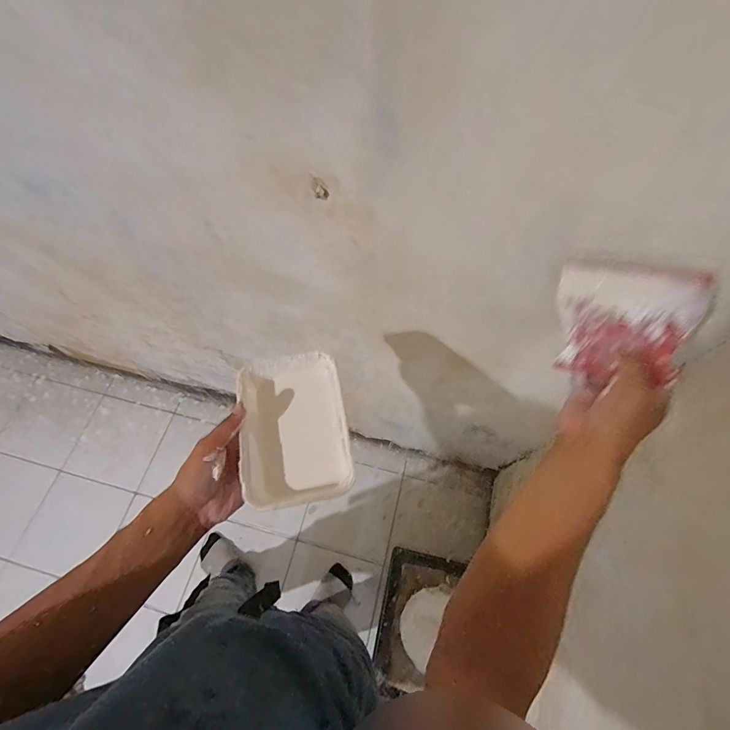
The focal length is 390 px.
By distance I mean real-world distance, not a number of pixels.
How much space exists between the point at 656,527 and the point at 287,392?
0.539m

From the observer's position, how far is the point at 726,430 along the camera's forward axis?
17.35 inches

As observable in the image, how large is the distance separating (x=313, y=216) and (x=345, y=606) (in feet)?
3.952

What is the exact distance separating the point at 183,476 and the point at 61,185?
58.4cm

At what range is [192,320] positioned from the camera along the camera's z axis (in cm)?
92.1

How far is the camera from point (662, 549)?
52.0 centimetres

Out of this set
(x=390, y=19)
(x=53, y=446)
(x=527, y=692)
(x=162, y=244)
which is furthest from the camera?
(x=53, y=446)

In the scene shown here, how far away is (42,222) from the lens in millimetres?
735

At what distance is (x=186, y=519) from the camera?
399 millimetres

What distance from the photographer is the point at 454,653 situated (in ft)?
1.136

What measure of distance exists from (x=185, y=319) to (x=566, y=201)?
0.833 m

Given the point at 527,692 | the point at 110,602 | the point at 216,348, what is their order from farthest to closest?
the point at 216,348
the point at 110,602
the point at 527,692

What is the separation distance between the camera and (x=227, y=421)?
0.419m

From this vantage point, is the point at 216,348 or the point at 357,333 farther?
the point at 216,348

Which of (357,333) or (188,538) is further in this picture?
(357,333)

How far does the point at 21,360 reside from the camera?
1.579 metres

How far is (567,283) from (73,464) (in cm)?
175.6

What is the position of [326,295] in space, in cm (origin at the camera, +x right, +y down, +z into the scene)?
(-6.5, -11.7, 65.4)

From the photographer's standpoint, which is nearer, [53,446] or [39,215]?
[39,215]

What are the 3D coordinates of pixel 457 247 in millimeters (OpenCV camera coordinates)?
(111, -141, 465)

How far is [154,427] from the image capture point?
59.28 inches

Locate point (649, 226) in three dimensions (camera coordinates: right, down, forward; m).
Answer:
(0.286, -0.139, 0.388)

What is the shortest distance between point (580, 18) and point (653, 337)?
0.278m
